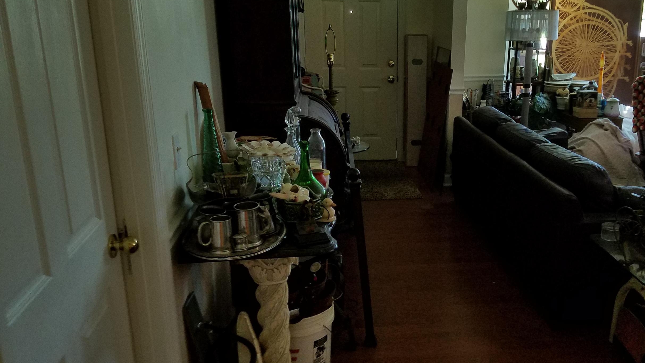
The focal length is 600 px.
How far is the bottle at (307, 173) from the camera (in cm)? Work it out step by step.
Opposite edges: (299, 141), (320, 197)
Actual span ~ 24.2 cm
Span in pixels = sqrt((320 - 299)**2 + (197 - 141)**2) = 60 px
Distance from the camera = focal length * actual span / span in pixels = 600 * 24.2 / 60 = 242.0 cm
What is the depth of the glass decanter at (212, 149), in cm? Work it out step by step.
Opposite edges: (212, 109), (212, 181)
Actual span ~ 32.5 cm
Span in pixels = 181 - 109 = 72 px
Distance from the camera = focal length * actual span / span in pixels = 600 * 32.5 / 72 = 270.8 cm
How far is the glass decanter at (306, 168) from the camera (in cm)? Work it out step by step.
Opposite edges: (299, 141), (320, 197)
Actual span ~ 24.2 cm
Span in pixels = sqrt((320 - 299)**2 + (197 - 141)**2) = 60 px
Distance from the camera = focal length * actual span / span in pixels = 600 * 24.2 / 60 = 242.0 cm
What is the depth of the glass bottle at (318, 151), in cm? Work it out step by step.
Opposite edges: (315, 128), (318, 169)
Actual span ~ 19.7 cm
Span in pixels = sqrt((318 - 315)**2 + (169 - 128)**2) = 41 px
Distance from the camera = focal length * actual span / span in pixels = 600 * 19.7 / 41 = 288.3 cm
